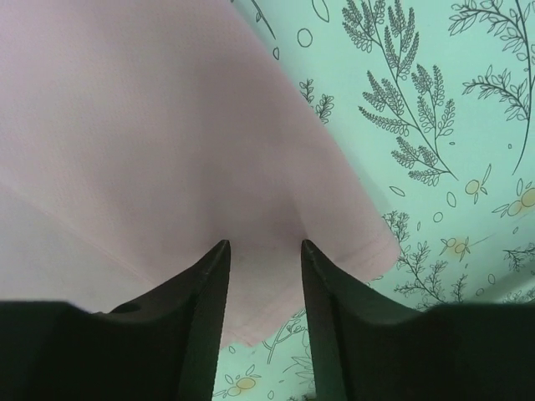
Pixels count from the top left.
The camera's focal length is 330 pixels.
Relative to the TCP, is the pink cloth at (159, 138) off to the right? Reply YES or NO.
NO
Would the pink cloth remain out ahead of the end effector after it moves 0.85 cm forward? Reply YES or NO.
YES
